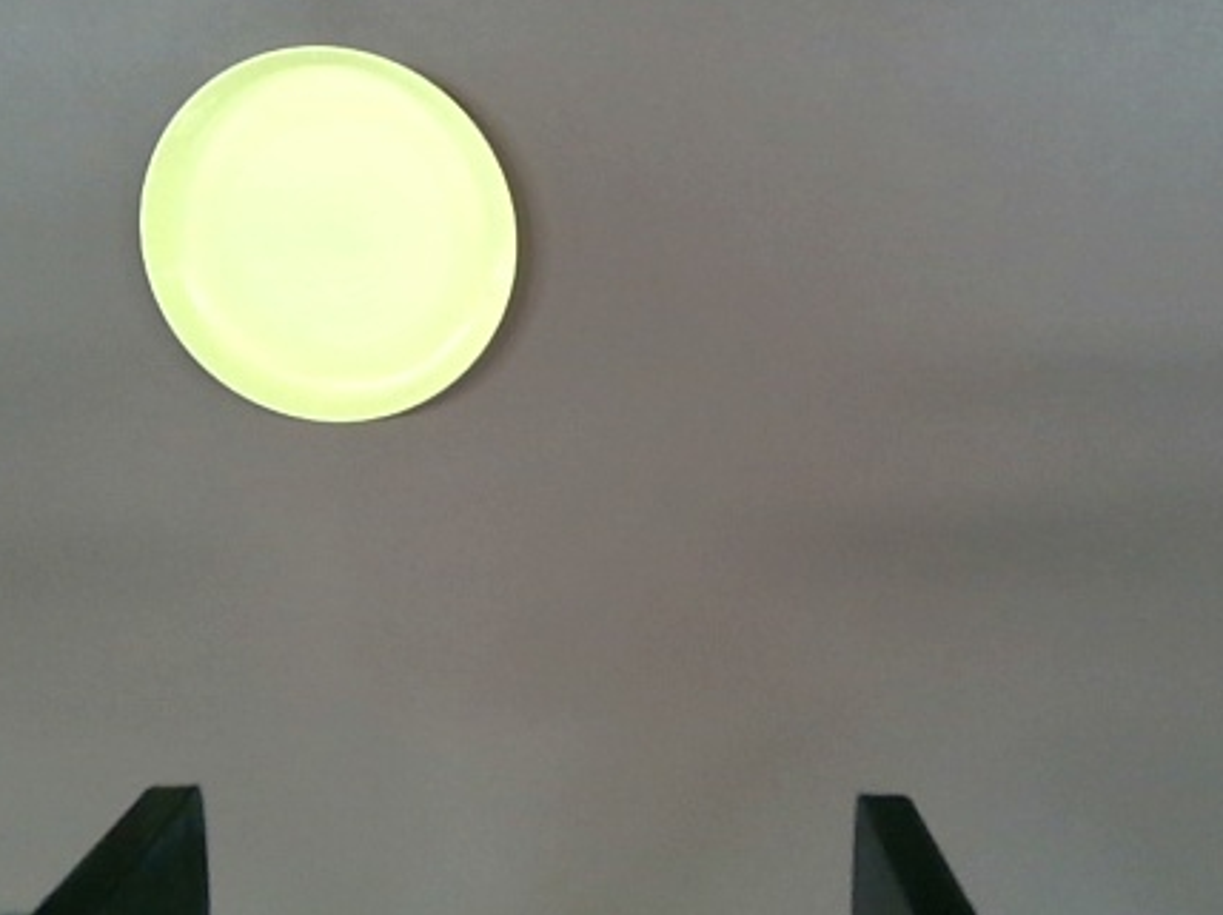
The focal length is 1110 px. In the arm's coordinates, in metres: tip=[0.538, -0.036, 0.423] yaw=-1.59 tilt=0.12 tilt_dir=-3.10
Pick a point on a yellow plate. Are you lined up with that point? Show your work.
Yellow plate: at (326, 215)
Spot straight below the gripper: (578, 340)
Offset right in the picture ~ -0.125 m
Offset up in the picture ~ 0.068 m
Picture right, in the arm's axes = (cos(yaw), sin(yaw)) = (cos(-1.59), sin(-1.59)) = (-0.019, -1.000)
Picture up, in the arm's axes = (-sin(yaw), cos(yaw)) = (1.000, -0.019)
Move = offset right * picture right + offset up * picture up = -0.125 * (-0.019, -1.000) + 0.068 * (1.000, -0.019) = (0.070, 0.124) m
New position = tip + move = (0.538, -0.036) + (0.070, 0.124) = (0.608, 0.088) m
Length of the move = sqrt(0.070**2 + 0.124**2) = 0.142 m
Lined up (within 0.02 m)? 0.142 >= 0.02, so no
